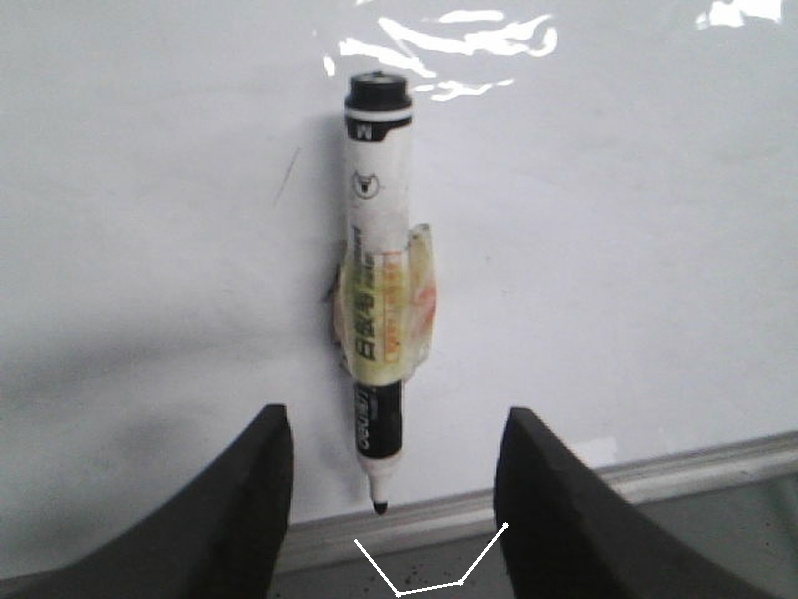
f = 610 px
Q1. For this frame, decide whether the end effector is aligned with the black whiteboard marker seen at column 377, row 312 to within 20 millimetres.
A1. Yes

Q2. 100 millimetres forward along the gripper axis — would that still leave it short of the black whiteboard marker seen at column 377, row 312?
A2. No

